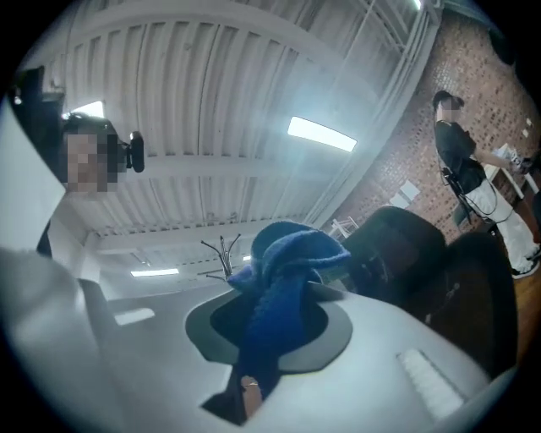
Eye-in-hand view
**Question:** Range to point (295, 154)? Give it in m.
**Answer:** 2.042 meters

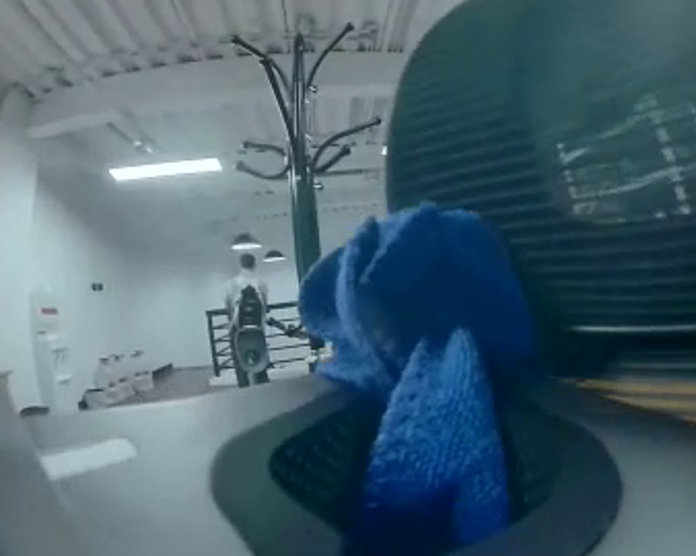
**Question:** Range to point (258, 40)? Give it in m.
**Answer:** 1.955 meters

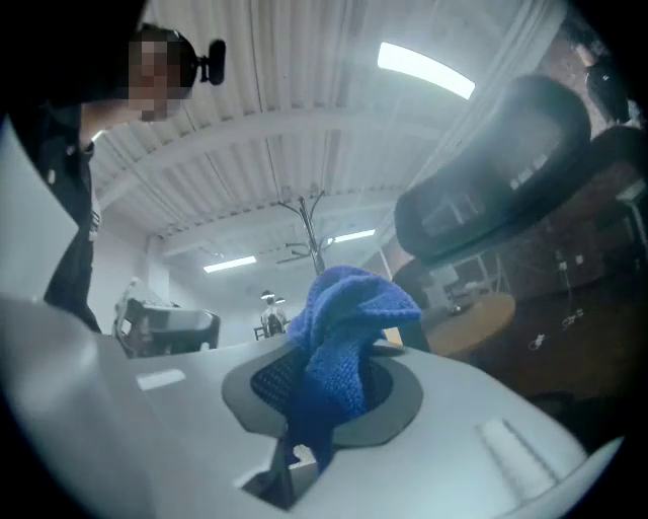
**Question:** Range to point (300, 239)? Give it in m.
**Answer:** 4.156 meters

